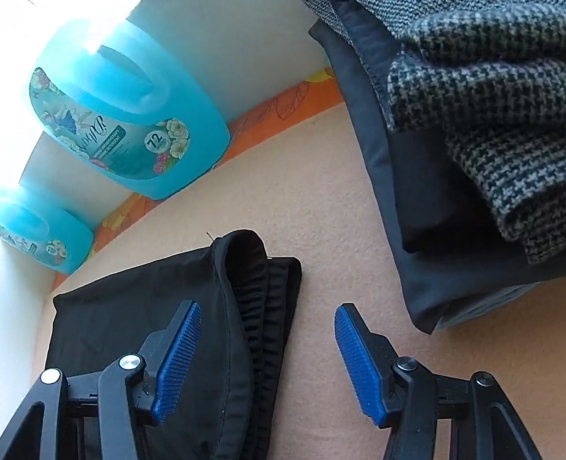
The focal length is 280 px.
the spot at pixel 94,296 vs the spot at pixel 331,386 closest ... the spot at pixel 331,386
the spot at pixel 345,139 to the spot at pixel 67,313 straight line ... 455 millimetres
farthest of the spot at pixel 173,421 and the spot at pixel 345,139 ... the spot at pixel 345,139
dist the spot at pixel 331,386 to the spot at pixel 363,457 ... 38 millimetres
